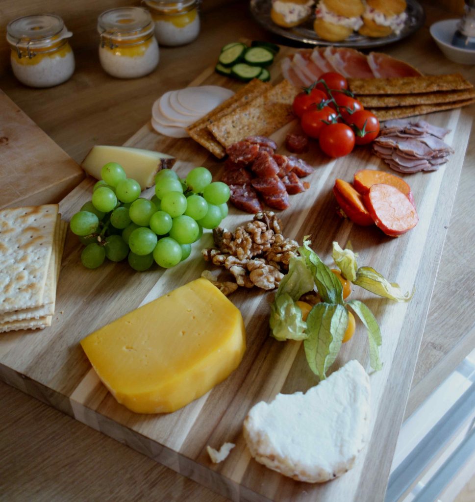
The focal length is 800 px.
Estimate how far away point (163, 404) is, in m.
0.57
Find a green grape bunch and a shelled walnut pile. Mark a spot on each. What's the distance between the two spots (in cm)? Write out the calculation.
Green grape bunch: pixel (146, 217), depth ≈ 64.8 cm
Shelled walnut pile: pixel (251, 253), depth ≈ 66.8 cm
Gap in the image plane ≈ 8.9 cm
Depth gap = 66.8 - 64.8 = 2.0 cm
Distance = sqrt(gap in the image plane^2 + depth gap^2) = sqrt(8.9^2 + 2.0^2) = 9.1 cm
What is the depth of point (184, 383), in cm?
56.6
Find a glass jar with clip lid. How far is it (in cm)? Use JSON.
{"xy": [40, 50], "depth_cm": 83.5}
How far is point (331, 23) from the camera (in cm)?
92.4
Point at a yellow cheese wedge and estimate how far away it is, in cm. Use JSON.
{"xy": [169, 349], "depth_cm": 58.3}
